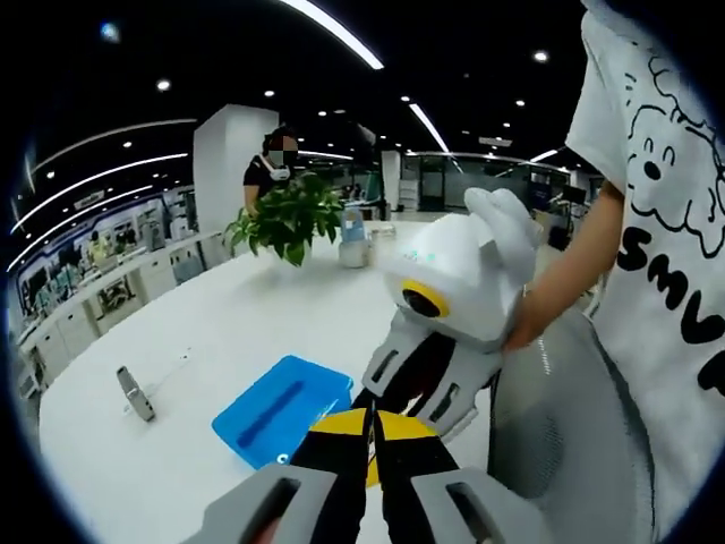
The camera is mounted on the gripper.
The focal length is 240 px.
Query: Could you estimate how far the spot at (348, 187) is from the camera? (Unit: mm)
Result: 5227
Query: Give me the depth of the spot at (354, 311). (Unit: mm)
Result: 561
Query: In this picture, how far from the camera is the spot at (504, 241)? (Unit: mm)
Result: 89
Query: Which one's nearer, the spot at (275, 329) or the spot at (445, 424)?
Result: spot at (445, 424)
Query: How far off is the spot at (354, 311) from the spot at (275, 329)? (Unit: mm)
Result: 187
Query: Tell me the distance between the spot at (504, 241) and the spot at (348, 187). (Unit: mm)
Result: 5745
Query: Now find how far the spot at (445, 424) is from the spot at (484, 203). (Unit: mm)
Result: 120
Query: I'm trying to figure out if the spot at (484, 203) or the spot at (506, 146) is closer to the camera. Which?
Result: spot at (484, 203)
